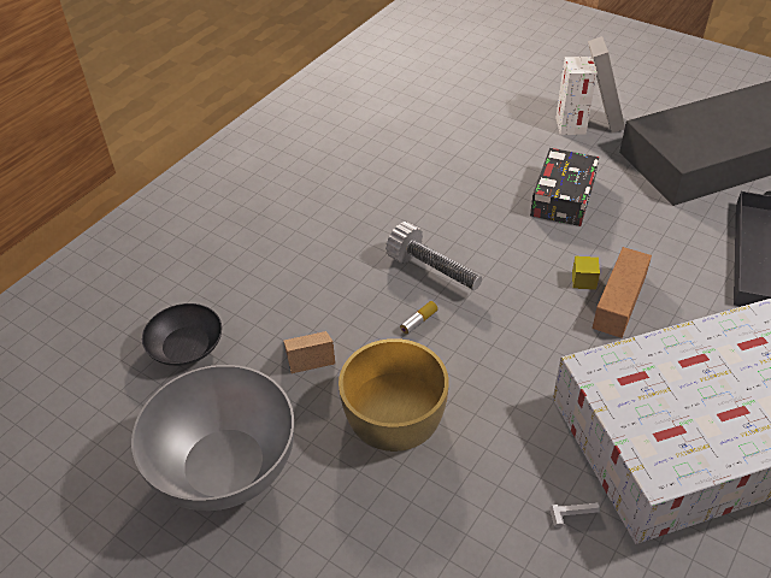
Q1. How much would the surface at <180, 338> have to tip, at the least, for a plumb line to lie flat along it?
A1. Approximately 90°

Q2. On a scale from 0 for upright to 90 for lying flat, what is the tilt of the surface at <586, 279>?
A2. Approximately 0°

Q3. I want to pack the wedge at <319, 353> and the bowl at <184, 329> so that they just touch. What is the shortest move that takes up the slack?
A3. Approximately 7.0 centimeters

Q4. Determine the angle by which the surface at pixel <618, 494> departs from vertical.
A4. Approximately 0°

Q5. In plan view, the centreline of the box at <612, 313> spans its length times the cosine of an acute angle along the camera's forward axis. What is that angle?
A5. Approximately 28°

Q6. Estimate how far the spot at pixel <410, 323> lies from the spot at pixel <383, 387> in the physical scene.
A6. Approximately 9.0 centimeters

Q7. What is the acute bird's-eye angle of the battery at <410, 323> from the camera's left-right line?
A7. Approximately 45°

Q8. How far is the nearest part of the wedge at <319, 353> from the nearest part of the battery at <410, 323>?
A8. Approximately 8.2 centimeters

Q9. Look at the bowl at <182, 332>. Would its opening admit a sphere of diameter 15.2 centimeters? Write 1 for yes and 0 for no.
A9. 0

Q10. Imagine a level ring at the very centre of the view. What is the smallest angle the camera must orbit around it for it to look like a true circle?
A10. Approximately 44°

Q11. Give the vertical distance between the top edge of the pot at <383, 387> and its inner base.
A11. Approximately 4.7 centimeters

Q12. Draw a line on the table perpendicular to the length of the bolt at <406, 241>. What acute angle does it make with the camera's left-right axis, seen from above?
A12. Approximately 48°

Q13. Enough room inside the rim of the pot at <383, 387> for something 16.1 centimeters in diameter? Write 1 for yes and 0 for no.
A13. 0

